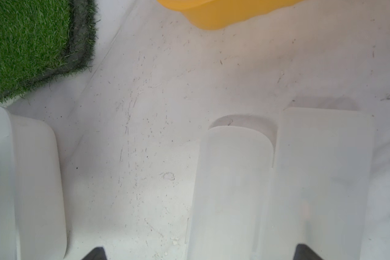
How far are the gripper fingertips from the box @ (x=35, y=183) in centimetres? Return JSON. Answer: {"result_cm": 30.0}
